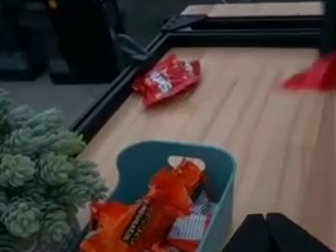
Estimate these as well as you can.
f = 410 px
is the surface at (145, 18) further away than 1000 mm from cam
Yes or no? yes
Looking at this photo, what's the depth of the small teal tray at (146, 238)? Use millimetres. around 267 mm
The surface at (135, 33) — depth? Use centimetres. around 292 cm
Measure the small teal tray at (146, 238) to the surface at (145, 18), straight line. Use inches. around 118 in
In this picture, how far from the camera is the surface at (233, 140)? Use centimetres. around 42 cm
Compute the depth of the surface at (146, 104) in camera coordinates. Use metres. around 0.52 m
